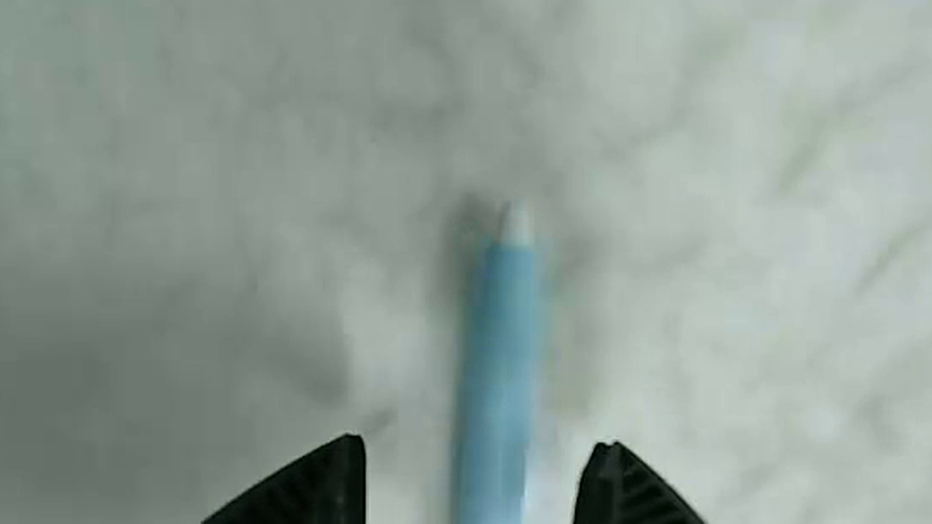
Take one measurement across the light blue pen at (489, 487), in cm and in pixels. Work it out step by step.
Physical size ≈ 1.6 cm
Endpoints: (452, 484), (525, 491)
Size in the image = √((525 − 452)² + (491 − 484)²) = 73 px
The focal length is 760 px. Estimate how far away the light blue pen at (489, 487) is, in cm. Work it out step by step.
Distance from the camera = focal length × physical size ÷ size in the image = 760 × 1.6 ÷ 73 = 16.7 cm
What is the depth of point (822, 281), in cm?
15.2
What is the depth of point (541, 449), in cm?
16.5
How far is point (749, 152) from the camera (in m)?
0.144
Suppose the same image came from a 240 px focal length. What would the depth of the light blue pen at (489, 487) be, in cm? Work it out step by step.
Distance from the camera = focal length × physical size ÷ size in the image = 240 × 1.6 ÷ 73 = 5.3 cm
